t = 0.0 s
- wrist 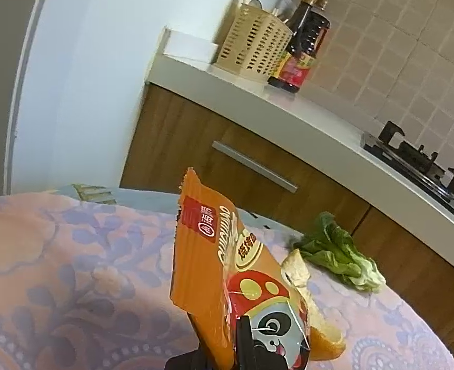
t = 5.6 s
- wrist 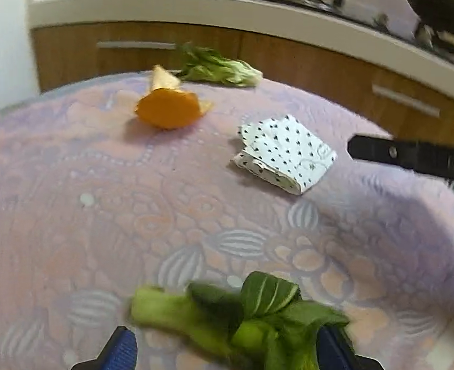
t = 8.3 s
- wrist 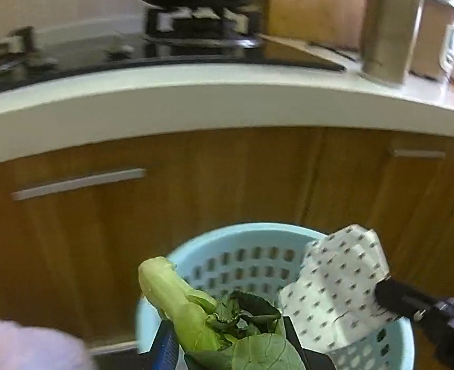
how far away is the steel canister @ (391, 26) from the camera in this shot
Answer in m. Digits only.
0.378
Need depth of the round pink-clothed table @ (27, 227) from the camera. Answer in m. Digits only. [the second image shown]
0.190
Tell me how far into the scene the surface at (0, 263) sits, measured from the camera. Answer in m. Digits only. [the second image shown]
0.164
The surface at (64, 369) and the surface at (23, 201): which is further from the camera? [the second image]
surface at (23, 201)
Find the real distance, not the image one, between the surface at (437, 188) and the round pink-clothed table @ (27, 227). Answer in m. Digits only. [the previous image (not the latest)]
0.386
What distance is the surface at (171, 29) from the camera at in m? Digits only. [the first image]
0.476
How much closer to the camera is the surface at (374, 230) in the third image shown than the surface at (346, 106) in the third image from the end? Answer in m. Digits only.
0.377
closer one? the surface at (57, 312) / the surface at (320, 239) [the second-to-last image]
surface at (57, 312)
